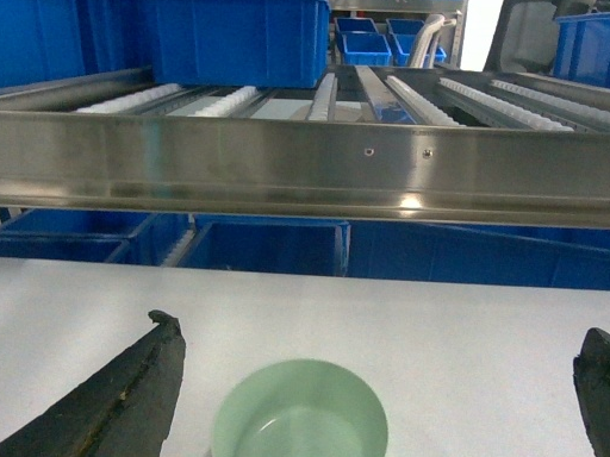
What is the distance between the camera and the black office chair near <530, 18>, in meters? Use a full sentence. From the viewpoint of this photo, the black office chair near <530, 18> is 1.837 meters away.
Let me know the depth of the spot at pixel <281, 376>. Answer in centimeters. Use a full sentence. From the lens, the spot at pixel <281, 376> is about 37.9 centimeters away.
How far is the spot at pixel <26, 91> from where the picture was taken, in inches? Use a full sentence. The spot at pixel <26, 91> appears at a camera distance of 25.7 inches.
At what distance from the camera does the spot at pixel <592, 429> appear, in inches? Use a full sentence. The spot at pixel <592, 429> appears at a camera distance of 3.5 inches.
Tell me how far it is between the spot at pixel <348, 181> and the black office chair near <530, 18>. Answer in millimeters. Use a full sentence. The straight-line distance between the spot at pixel <348, 181> and the black office chair near <530, 18> is 1787 millimeters.
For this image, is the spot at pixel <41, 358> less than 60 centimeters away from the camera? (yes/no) Yes.
